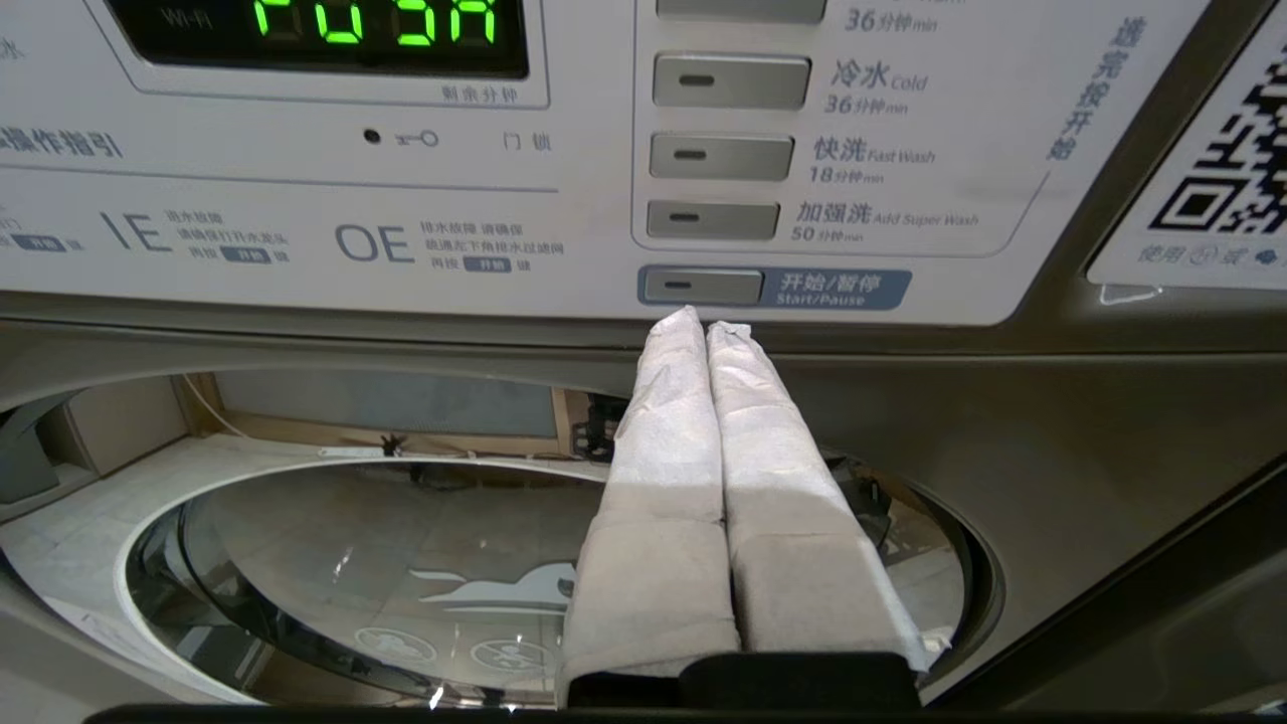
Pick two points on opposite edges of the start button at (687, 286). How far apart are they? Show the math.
True size: about 3.0 cm
Opposite edges: (643, 286), (760, 288)
Size in the image = sqrt((760 - 643)^2 + (288 - 286)^2) = 117 px
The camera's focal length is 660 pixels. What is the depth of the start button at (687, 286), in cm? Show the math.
Depth = focal length * true size / size in the image = 660 * 3.0 / 117 = 16.9 cm
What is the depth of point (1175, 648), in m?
0.392
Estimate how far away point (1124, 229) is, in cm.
15.4
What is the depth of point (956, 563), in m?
0.307
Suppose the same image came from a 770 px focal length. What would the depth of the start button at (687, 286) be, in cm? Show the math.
Depth = focal length * true size / size in the image = 770 * 3.0 / 117 = 19.7 cm
